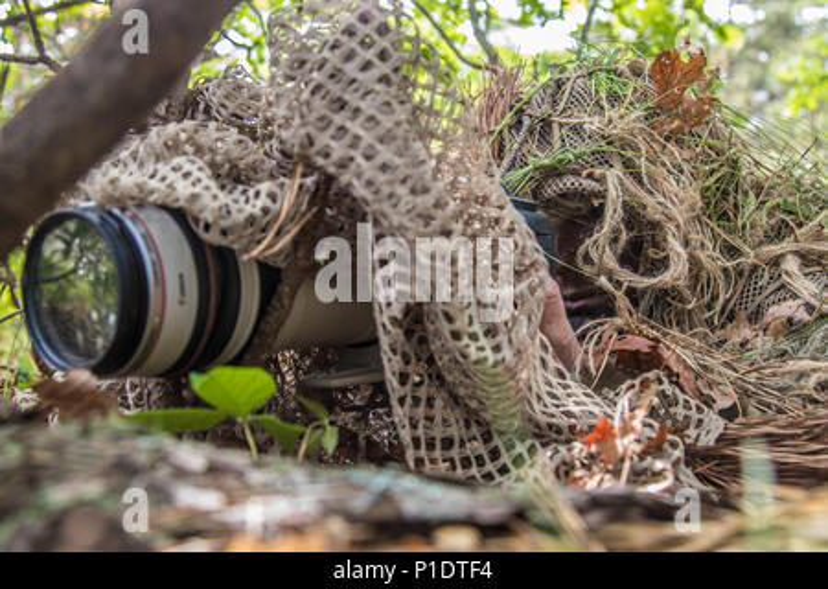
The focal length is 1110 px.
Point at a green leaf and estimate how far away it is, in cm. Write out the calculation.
Pixel: (179, 420)
Endpoints: (124, 418), (225, 418)
Size in the image = 225 - 124 = 101 px
Physical size: about 5.2 cm
Depth = focal length * physical size / size in the image = 1110 * 5.2 / 101 = 57.1 cm
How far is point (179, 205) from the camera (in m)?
0.597
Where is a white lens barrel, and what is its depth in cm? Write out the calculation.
Pixel: (164, 291)
Endpoints: (162, 210), (164, 372)
Size in the image = sqrt((164 - 162)^2 + (372 - 210)^2) = 162 px
Physical size: about 8.6 cm
Depth = focal length * physical size / size in the image = 1110 * 8.6 / 162 = 58.9 cm
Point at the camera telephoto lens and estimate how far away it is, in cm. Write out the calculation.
Pixel: (138, 293)
Endpoints: (24, 280), (264, 308)
Size in the image = sqrt((264 - 24)^2 + (308 - 280)^2) = 242 px
Physical size: about 12.9 cm
Depth = focal length * physical size / size in the image = 1110 * 12.9 / 242 = 59.2 cm
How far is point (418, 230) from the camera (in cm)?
59.8
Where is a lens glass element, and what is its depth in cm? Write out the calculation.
Pixel: (76, 291)
Endpoints: (70, 219), (81, 365)
Size in the image = sqrt((81 - 70)^2 + (365 - 219)^2) = 146 px
Physical size: about 7.8 cm
Depth = focal length * physical size / size in the image = 1110 * 7.8 / 146 = 59.3 cm
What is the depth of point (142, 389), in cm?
70.4
